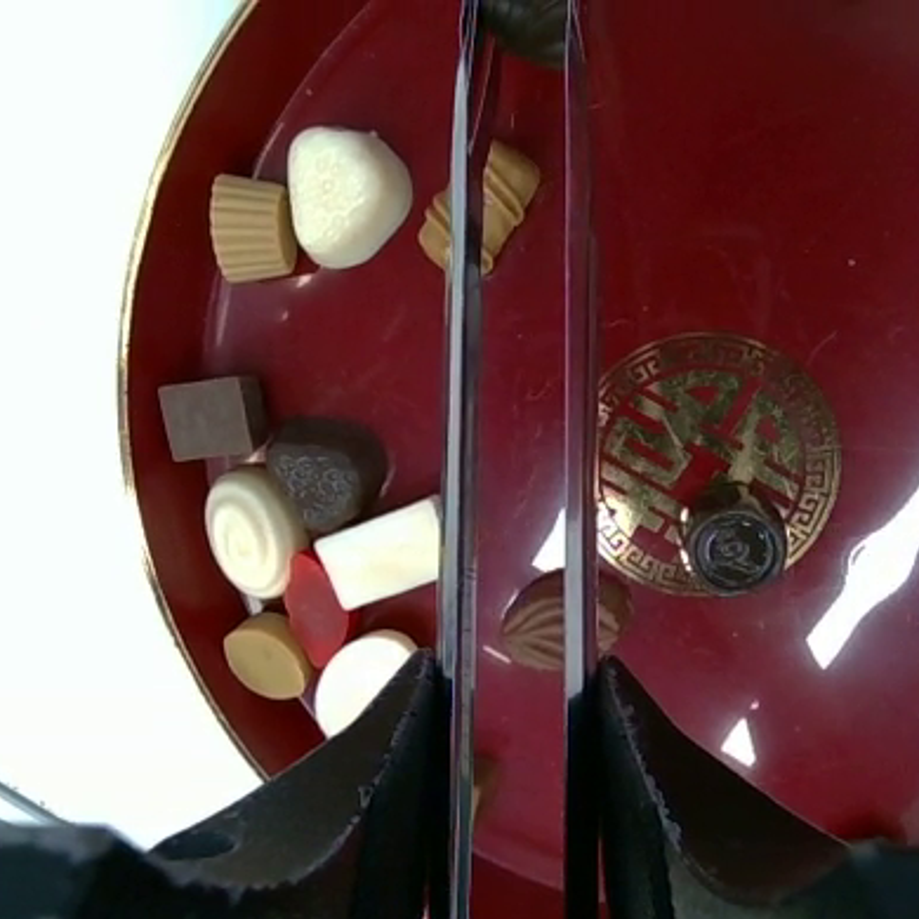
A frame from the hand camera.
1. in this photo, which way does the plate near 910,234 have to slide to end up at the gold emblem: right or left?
left
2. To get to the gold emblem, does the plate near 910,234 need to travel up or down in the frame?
down
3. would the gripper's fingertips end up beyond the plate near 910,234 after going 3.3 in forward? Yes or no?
no
